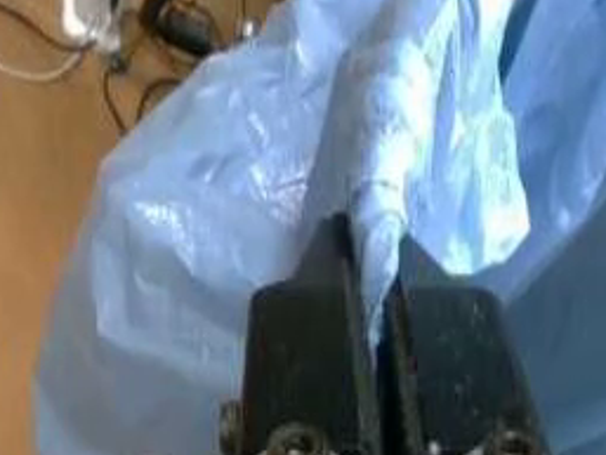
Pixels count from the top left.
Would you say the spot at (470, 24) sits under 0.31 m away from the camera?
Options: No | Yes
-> Yes
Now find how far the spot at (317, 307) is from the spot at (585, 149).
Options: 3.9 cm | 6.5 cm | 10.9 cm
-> 10.9 cm
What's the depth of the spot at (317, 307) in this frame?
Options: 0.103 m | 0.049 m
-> 0.103 m
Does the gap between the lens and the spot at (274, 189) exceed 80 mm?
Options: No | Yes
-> Yes
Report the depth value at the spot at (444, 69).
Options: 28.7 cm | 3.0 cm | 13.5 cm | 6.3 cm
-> 13.5 cm
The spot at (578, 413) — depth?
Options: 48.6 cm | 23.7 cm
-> 23.7 cm
